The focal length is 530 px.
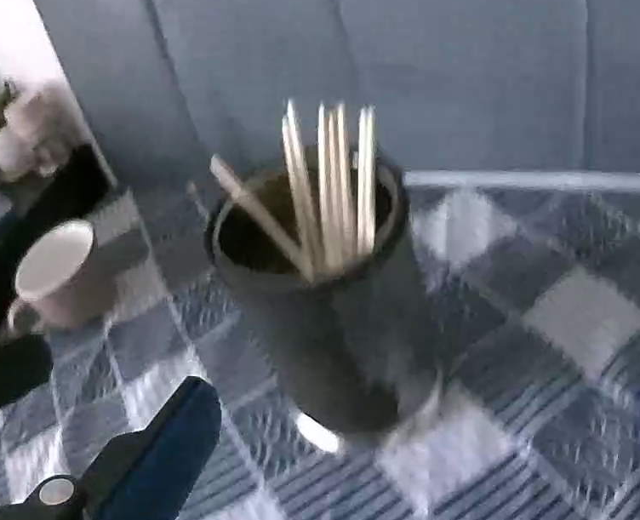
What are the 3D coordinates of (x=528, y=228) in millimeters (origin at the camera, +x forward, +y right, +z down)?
(434, 182, -27)

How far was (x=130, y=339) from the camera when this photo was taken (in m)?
0.47

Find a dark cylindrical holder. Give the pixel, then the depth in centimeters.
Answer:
[332, 298], 23.5 centimeters

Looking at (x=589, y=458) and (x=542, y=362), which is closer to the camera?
(x=589, y=458)

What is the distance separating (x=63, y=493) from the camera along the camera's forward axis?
75 millimetres

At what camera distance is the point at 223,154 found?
0.58 meters

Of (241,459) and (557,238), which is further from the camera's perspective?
(557,238)

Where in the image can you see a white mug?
[62, 277]

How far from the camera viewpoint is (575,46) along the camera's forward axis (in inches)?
14.06

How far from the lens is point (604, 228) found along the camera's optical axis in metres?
0.41

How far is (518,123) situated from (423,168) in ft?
0.36

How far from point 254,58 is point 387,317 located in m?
0.32

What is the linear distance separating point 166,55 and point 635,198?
49.1 cm

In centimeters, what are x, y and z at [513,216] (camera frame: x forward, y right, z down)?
(44.8, 17.3, -3.9)

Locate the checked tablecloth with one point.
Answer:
[553, 476]

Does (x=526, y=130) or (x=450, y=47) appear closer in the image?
(x=450, y=47)

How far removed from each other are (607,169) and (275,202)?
1.054 feet

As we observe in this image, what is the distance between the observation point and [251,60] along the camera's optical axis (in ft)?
1.56

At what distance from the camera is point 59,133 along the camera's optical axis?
0.61 metres

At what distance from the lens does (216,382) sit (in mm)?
407
